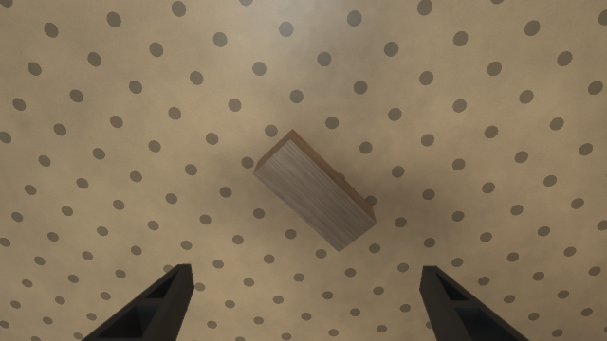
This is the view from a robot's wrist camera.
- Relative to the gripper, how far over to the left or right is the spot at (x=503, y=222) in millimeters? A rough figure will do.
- The left-right offset of the spot at (x=503, y=222) with respect to the end effector is 143 millimetres right.
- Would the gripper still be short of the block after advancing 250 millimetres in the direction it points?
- No.
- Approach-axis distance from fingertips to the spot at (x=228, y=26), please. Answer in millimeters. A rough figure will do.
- Along where the gripper points, the separation between its tips and the spot at (x=228, y=26) is 138 millimetres.
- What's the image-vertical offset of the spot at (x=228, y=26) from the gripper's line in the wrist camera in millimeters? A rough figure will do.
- In the eye-in-hand camera, the up/down gap between the gripper's aim and the spot at (x=228, y=26) is 74 millimetres up.
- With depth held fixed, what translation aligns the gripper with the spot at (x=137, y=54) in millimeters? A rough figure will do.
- In the wrist camera view, aligning the jaws with the spot at (x=137, y=54) takes a move of 107 millimetres left and 57 millimetres up.
